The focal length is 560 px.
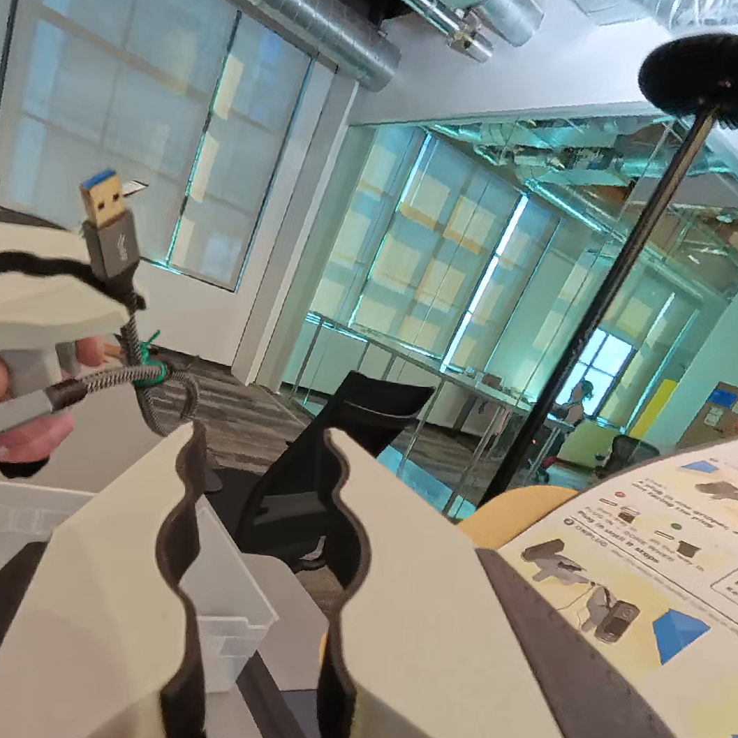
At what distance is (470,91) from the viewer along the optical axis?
171.11 inches

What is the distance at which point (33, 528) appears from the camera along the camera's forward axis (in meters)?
0.522

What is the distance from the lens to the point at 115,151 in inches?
186.73

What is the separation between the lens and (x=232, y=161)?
5.324 metres

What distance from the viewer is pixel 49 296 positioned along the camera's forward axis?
18.2 cm

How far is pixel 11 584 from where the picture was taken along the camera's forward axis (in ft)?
0.233

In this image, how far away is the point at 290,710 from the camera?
1.659 feet

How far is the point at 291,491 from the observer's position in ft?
4.720

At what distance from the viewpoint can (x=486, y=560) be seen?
0.092 meters
